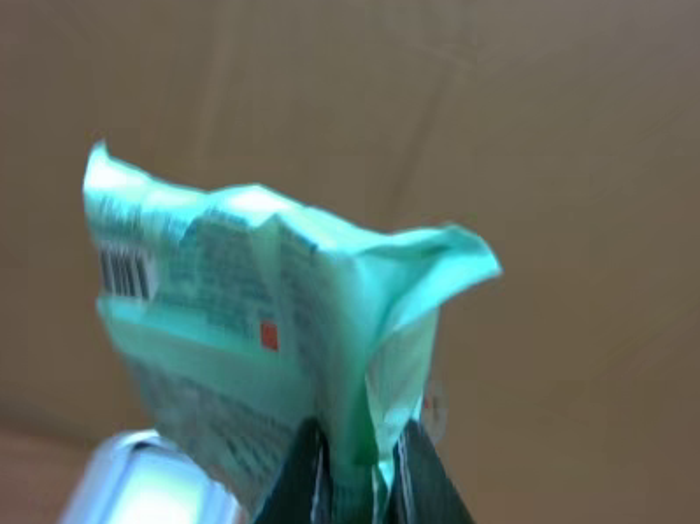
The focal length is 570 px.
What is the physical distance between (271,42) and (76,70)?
0.133m

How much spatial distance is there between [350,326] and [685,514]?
0.535 metres

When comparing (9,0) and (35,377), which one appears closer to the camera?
(9,0)

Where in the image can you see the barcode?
(123,269)

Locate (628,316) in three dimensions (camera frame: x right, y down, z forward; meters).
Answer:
(0.206, 0.040, 0.416)

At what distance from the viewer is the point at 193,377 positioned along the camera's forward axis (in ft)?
0.372

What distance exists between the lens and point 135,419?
0.476 meters

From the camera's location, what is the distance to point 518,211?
1.277ft

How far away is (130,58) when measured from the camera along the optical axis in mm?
370

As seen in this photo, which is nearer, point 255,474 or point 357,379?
point 357,379

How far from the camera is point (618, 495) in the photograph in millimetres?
479

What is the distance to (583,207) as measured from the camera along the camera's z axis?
0.383 metres

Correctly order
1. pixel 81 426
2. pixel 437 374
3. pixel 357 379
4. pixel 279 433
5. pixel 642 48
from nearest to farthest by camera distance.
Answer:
pixel 357 379 → pixel 279 433 → pixel 642 48 → pixel 437 374 → pixel 81 426

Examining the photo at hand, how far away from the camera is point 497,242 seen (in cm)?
40.2

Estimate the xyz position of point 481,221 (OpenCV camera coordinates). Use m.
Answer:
(0.092, -0.028, 0.396)

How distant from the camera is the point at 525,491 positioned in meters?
0.483

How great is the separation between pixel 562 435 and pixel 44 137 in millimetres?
451

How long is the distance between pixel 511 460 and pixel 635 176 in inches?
9.82
